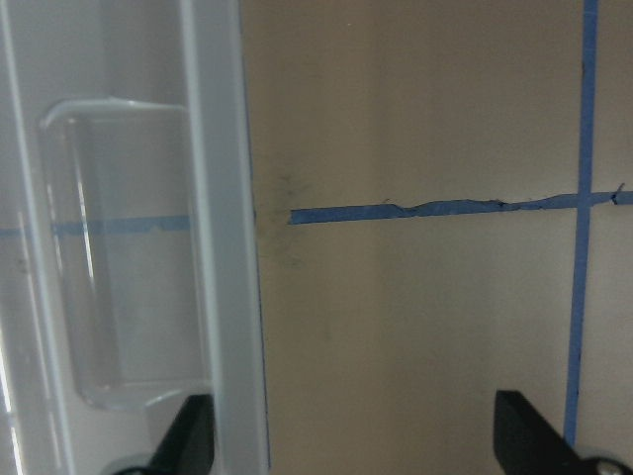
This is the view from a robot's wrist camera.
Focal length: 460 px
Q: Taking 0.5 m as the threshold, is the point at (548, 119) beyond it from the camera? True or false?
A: false
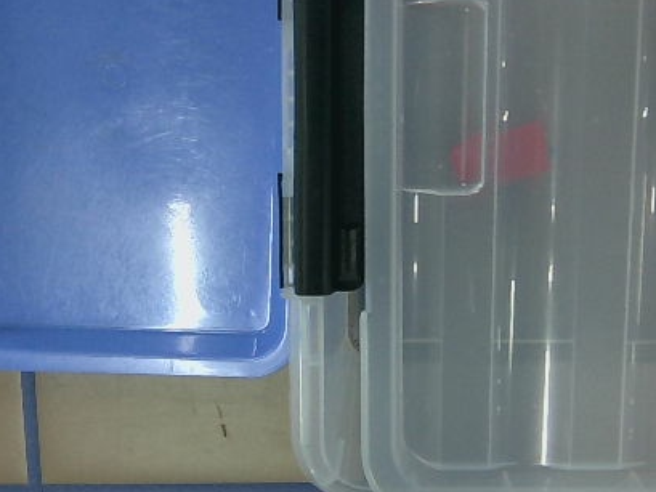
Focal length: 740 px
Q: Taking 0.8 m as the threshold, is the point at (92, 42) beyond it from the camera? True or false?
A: false
